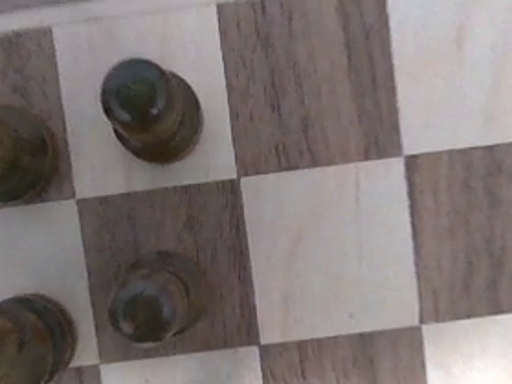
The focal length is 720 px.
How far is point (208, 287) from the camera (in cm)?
13.2
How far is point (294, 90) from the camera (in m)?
0.128
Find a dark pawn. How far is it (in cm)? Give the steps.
Position in the image: (151, 105)
Edge pixels: (121, 140), (182, 79)
Span in the image = sqrt((182 - 121)**2 + (140 - 79)**2) = 86 px
True span ~ 1.3 cm
Depth = focal length * true span / span in the image = 720 * 1.3 / 86 = 10.9 cm
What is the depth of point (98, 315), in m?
0.133
